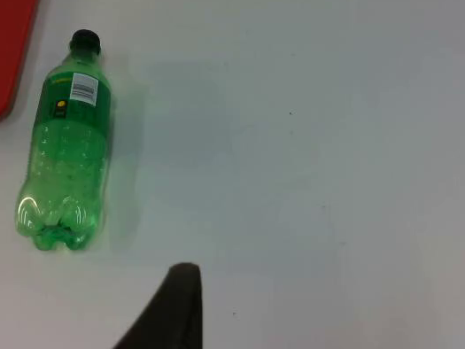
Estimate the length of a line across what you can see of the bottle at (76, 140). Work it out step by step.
Actual span ≈ 6.2 cm
Endpoints: (32, 136), (107, 144)
Apparent span = √((107 − 32)² + (144 − 136)²) = 75 px
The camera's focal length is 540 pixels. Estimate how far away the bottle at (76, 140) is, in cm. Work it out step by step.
Depth = focal length × actual span ÷ apparent span = 540 × 6.2 ÷ 75 = 44.6 cm
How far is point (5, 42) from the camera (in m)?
0.618
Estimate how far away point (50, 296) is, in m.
0.420
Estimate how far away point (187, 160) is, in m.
0.501
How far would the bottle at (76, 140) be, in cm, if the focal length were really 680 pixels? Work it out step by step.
Depth = focal length × actual span ÷ apparent span = 680 × 6.2 ÷ 75 = 56.2 cm
